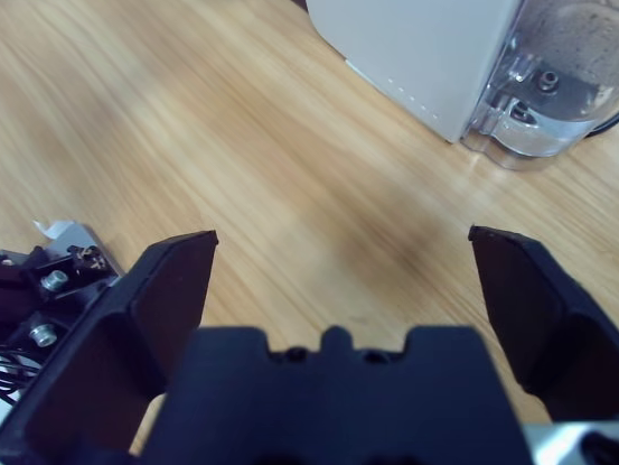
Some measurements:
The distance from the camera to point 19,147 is 36 cm.
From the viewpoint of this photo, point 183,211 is 30 cm away.
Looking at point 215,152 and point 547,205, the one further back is point 215,152.
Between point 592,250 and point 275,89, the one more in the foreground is point 592,250.
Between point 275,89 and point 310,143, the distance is 7 cm.
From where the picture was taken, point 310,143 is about 29 cm away.
